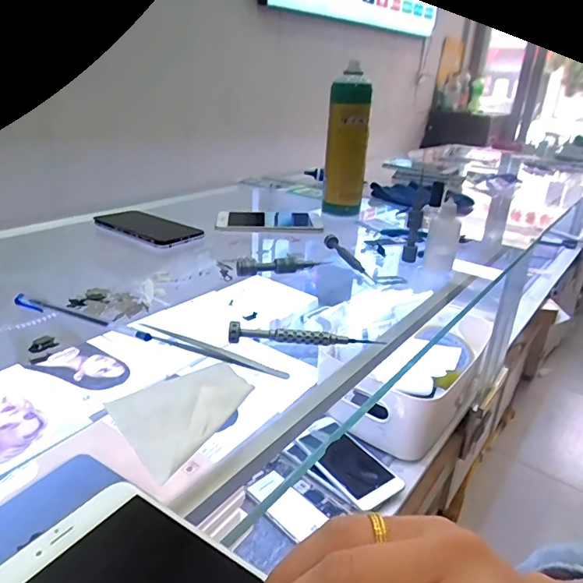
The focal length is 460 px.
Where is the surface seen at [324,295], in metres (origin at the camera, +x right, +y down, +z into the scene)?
(0.072, 0.008, 1.010)

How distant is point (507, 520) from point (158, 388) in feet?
5.488

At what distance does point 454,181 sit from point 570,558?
35.60 inches

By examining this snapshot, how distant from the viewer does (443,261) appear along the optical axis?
1.748 ft

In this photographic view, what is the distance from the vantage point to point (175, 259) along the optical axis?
56.3 centimetres

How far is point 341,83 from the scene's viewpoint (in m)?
0.668

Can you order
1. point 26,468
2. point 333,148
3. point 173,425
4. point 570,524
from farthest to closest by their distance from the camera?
point 570,524, point 333,148, point 26,468, point 173,425

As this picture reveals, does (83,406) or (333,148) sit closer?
(83,406)

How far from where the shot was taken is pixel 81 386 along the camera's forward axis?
2.212 ft

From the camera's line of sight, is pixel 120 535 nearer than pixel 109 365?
Yes

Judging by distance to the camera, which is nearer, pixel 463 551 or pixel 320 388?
pixel 463 551

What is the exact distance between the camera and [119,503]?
0.745 feet

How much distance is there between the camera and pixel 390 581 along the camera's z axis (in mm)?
152

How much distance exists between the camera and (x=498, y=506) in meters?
1.594

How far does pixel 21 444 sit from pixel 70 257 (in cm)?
61.3

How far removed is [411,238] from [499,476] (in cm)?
133.2

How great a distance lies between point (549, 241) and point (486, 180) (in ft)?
2.143

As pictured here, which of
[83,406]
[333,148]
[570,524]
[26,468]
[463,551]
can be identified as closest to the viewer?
[463,551]

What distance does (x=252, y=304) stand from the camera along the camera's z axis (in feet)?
3.333

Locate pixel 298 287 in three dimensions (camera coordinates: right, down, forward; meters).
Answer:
(0.016, -0.008, 1.031)

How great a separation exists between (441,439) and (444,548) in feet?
1.836

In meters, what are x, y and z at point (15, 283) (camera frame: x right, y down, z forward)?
(-0.637, -0.019, 1.073)

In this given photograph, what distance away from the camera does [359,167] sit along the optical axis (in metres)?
0.710
